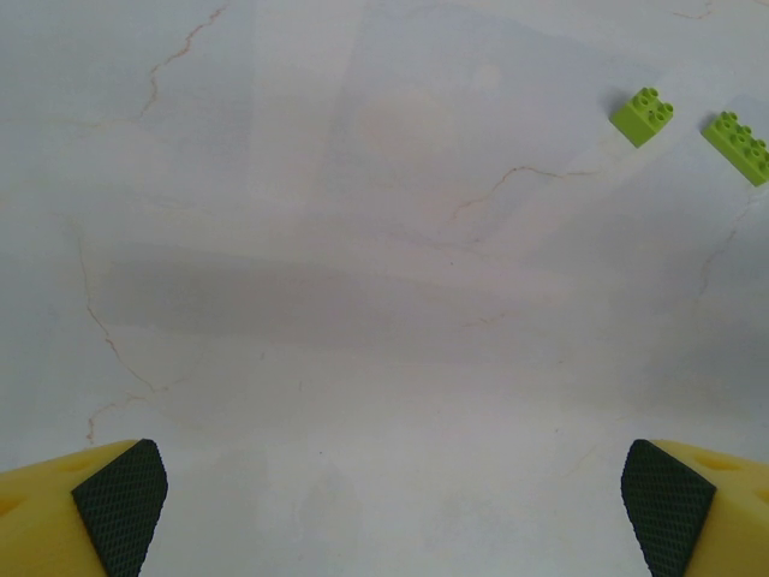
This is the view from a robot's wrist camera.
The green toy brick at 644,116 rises 23 millimeters from the tabletop.
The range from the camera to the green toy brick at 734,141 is 376 millimeters.
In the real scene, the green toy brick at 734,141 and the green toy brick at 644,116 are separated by 98 millimeters, point to point.
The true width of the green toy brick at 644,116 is 36 millimeters.
